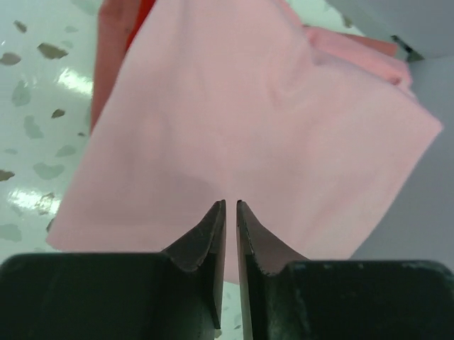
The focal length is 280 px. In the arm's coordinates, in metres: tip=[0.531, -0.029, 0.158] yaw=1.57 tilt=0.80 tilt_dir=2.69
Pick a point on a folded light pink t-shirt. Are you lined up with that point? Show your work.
Folded light pink t-shirt: pixel (269, 113)
Going straight down, the gripper lands at: (195, 184)
Gap right in the image ~ 0.056 m
Gap up in the image ~ 0.052 m
Image right, in the arm's axes = (cos(yaw), sin(yaw)) = (cos(1.57), sin(1.57)) = (0.001, 1.000)
Image up, in the arm's axes = (-sin(yaw), cos(yaw)) = (-1.000, 0.001)
Move = gap right * image right + gap up * image up = 0.056 * (0.001, 1.000) + 0.052 * (-1.000, 0.001) = (-0.052, 0.056) m
Target = tip + move = (0.531, -0.029) + (-0.052, 0.056) = (0.479, 0.027) m
Distance to move = sqrt((-0.052)**2 + 0.056**2) = 0.076 m
Lined up (within 0.02 m)? 0.076 >= 0.02, so no
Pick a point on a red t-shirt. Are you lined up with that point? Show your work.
Red t-shirt: pixel (113, 42)
Going straight down, the gripper lands at: (195, 184)
Gap right in the image ~ -0.049 m
Gap up in the image ~ 0.103 m
Image right, in the arm's axes = (cos(yaw), sin(yaw)) = (cos(1.57), sin(1.57)) = (0.001, 1.000)
Image up, in the arm's axes = (-sin(yaw), cos(yaw)) = (-1.000, 0.001)
Move = gap right * image right + gap up * image up = -0.049 * (0.001, 1.000) + 0.103 * (-1.000, 0.001) = (-0.103, -0.049) m
Target = tip + move = (0.531, -0.029) + (-0.103, -0.049) = (0.428, -0.078) m
Distance to move = sqrt((-0.103)**2 + (-0.049)**2) = 0.114 m
Lined up (within 0.02 m)? 0.114 >= 0.02, so no
